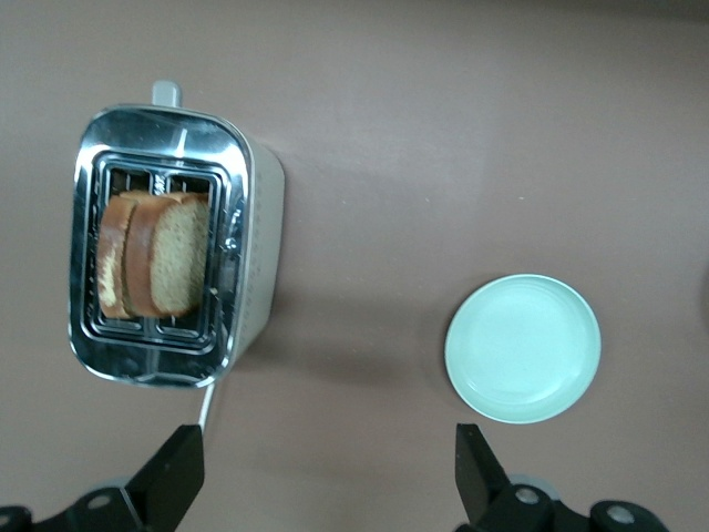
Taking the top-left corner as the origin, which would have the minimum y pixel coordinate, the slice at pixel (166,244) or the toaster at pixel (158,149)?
The toaster.

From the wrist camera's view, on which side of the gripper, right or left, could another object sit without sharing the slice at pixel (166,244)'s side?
Right.

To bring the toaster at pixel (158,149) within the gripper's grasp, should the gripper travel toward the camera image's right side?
No.

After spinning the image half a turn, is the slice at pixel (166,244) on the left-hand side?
No.

